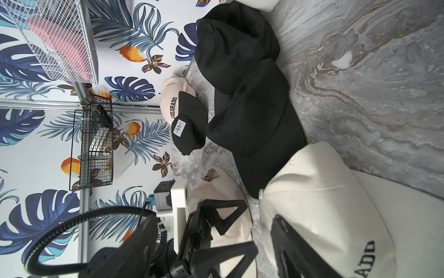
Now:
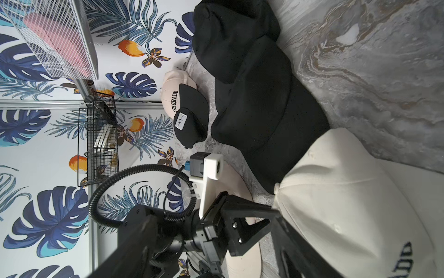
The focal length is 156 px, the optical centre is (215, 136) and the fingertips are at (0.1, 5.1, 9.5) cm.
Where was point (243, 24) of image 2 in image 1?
[245, 42]
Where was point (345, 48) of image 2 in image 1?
[340, 71]
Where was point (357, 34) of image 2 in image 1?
[350, 60]
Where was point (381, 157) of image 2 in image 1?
[371, 173]
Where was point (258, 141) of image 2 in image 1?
[249, 152]
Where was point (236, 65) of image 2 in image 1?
[236, 79]
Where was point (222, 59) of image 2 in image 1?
[224, 72]
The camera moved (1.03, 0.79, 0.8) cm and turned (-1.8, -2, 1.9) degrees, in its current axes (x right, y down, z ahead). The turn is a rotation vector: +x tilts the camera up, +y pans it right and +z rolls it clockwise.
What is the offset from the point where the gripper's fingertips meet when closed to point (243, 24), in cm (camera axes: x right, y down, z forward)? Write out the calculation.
Match in image 1: (245, 42)
Lens distortion: small
With the camera's turn undone = (245, 42) rotated by (1.8, 2, -1.9) degrees = (248, 33)
Parallax in y = 33 - 24 = 9 px, too small to triangulate
Depth by eye ≈ 24.2 cm
Right of the camera ≈ 4.4 cm
Down from the camera ≈ -16.1 cm
From the fingertips = (right, down, depth) - fingertips = (4.4, -16.1, 24.2) - (0.1, 5.1, 9.5) = (4.3, -21.2, 14.7) cm
If I closed now, would that point be between the fingertips? no
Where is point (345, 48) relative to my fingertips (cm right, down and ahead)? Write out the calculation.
Match in image 1: (340, 71)
Lens distortion: small, but non-square pixels can throw off triangulation
Depth by eye ≈ 18.5 cm
Right of the camera ≈ 15.6 cm
Down from the camera ≈ -9.8 cm
From the fingertips = (right, down, depth) - fingertips = (15.6, -9.8, 18.5) - (0.1, 5.1, 9.5) = (15.5, -14.9, 9.0) cm
If I closed now, would that point be between the fingertips? no
